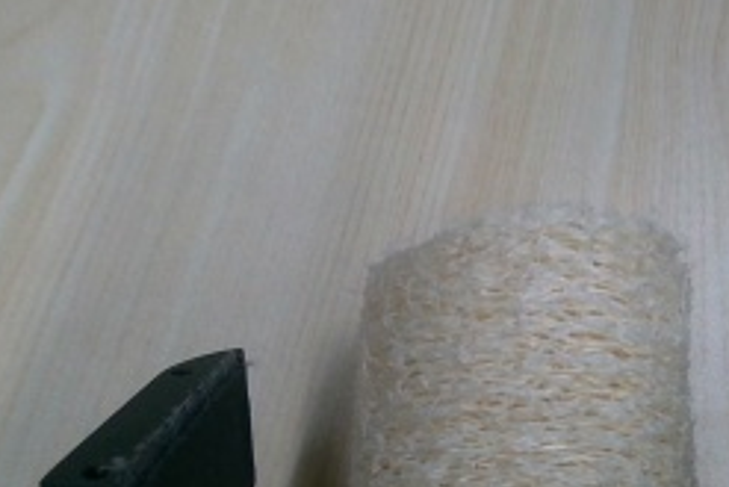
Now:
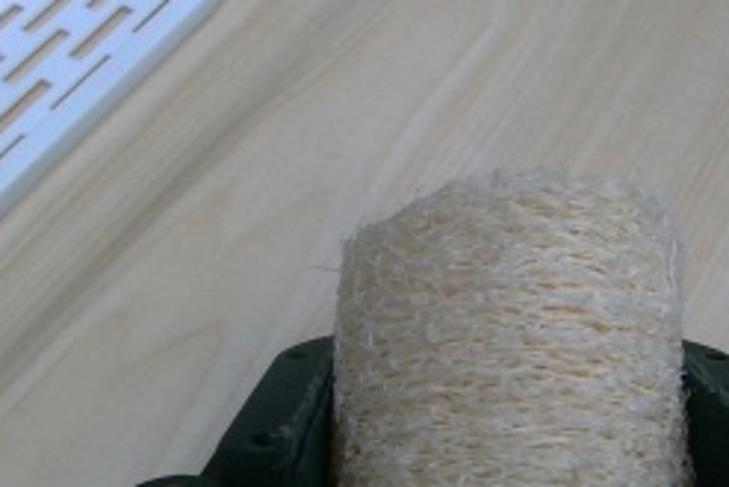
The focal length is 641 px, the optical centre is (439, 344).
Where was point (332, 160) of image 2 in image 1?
out of view
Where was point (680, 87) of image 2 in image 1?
[301, 127]
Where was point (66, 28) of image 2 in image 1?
out of view
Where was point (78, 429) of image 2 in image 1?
out of view
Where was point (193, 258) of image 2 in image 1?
out of view
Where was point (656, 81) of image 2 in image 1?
[271, 127]
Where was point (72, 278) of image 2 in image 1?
out of view
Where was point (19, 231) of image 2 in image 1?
out of view
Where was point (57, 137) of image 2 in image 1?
out of view
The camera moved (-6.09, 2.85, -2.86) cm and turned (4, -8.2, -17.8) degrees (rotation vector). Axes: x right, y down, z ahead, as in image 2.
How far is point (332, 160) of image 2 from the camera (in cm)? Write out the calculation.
Same point in image 1: out of view, so can't triangulate
Depth ≈ 16.4 cm
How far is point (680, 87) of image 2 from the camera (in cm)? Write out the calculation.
Same point in image 1: (301, 127)
Lens distortion: small
With the camera's turn undone = (301, 127) rotated by (-4, 8.2, 17.8) degrees = (458, 161)
Parallax in x = 458 - 680 = -222 px
Pixels from centre = 458 - 439 = 19 px
Depth = (focal length · move right - pixels from centre · move ahead) / parallax = (641 · (-6.09) - 19 · (-2.86)) / (-222) = (-3903.69 - (-54.34)) / (-222) = -3849.35 / (-222) = 17.3 cm
